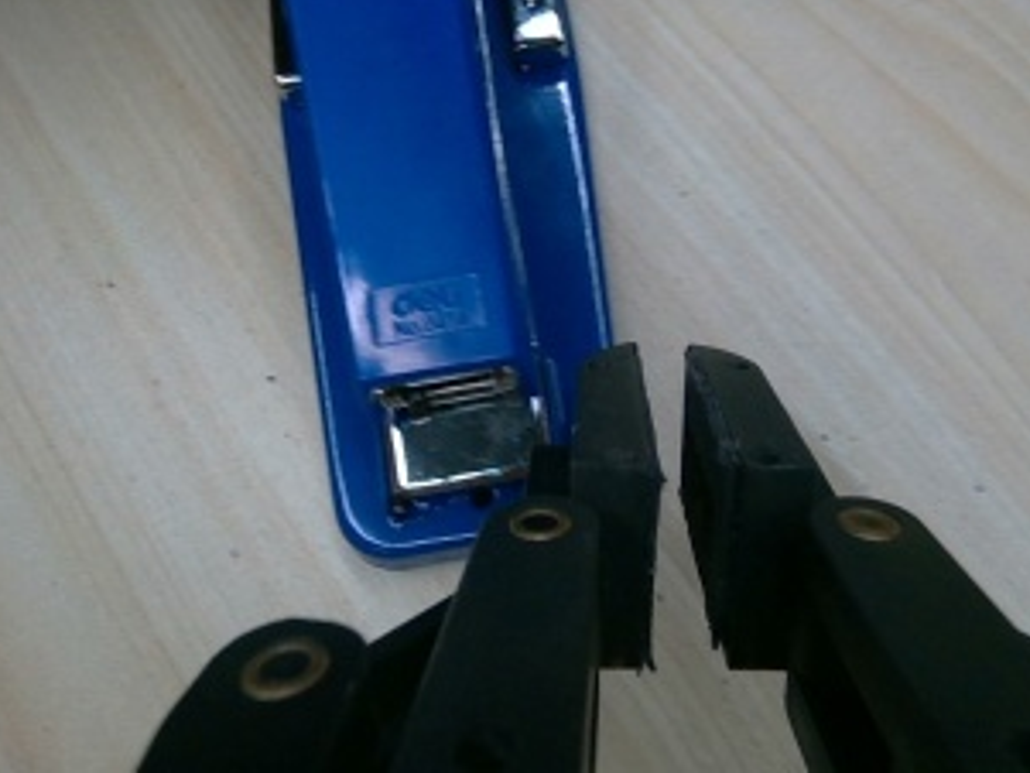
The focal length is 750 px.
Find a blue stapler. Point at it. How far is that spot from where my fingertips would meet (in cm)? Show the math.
Where the fingertips would meet: at (656, 405), depth ≈ 11.2 cm
Blue stapler: at (419, 35), depth ≈ 10.2 cm
Ahead = object depth - fingertip depth = 10.2 - 11.2 = -1.0 cm
Right of the fingertips ≈ -3.3 cm
Down from the fingertips ≈ -5.2 cm
Straight-line distance = √(ahead² + right² + down²) = √((-1.0)² + (-3.3)² + (-5.2)²) = 6.2 cm
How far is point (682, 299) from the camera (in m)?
0.138
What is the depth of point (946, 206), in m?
0.144
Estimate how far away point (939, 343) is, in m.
0.136
